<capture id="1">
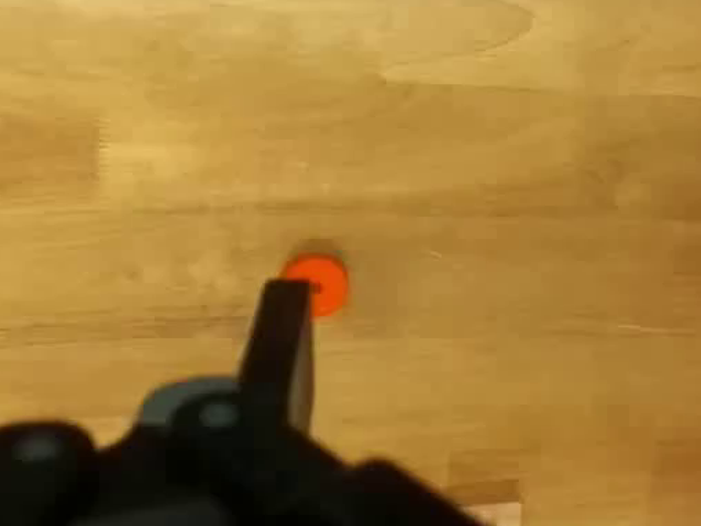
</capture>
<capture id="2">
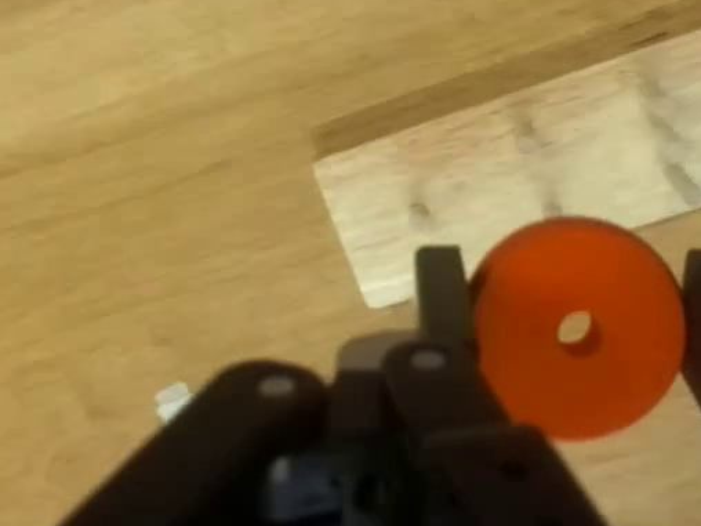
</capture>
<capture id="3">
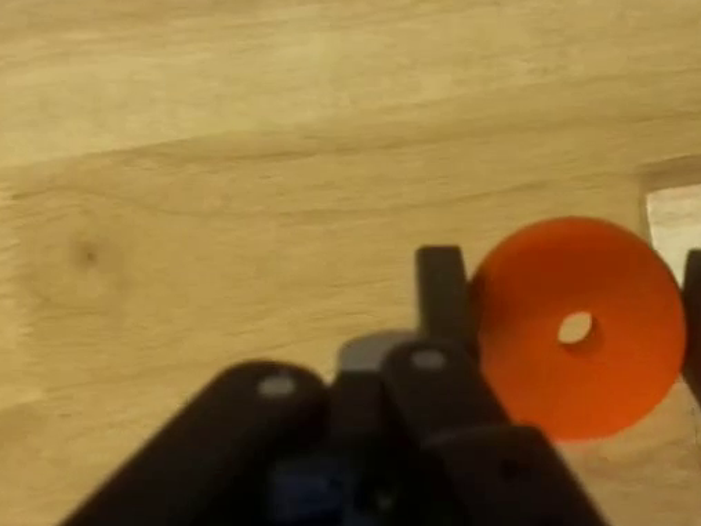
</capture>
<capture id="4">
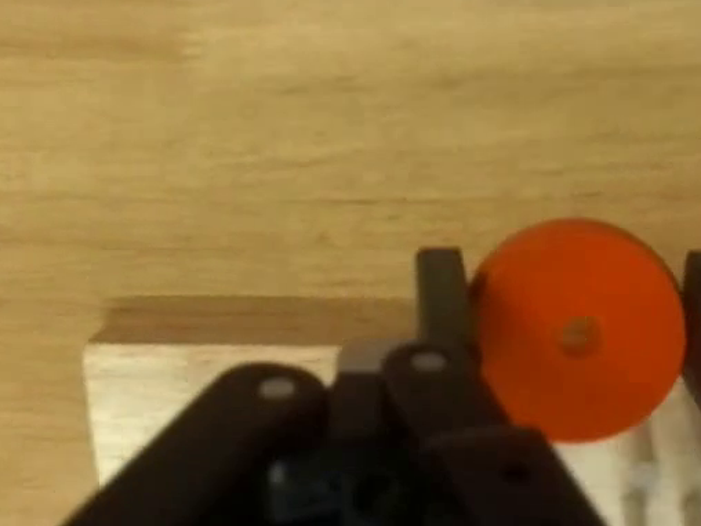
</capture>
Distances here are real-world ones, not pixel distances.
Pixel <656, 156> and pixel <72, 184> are 14.9 centimeters apart.
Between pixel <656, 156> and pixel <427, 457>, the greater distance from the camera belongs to pixel <656, 156>.
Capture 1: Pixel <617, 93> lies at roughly 56.8 centimeters from the camera.
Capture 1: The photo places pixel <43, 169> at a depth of 51.1 centimeters.
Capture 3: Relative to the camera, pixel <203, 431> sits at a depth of 11.2 centimeters.
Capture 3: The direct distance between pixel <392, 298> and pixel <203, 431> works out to 20.7 centimeters.
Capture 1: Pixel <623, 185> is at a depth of 59.1 centimeters.
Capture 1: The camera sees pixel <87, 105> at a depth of 50.4 centimeters.
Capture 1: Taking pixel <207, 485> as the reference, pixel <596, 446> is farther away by 55.0 centimeters.
